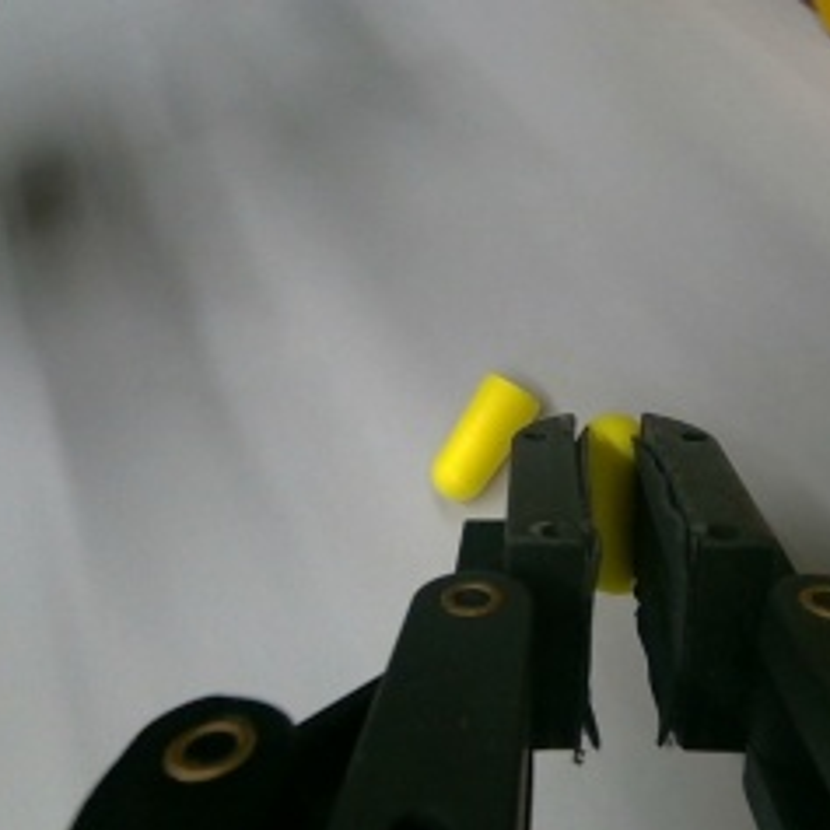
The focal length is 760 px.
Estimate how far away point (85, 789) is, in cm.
14.5
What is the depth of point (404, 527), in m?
0.152
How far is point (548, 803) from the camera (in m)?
0.123
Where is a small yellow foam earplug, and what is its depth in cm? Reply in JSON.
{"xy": [502, 407], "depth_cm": 14.3}
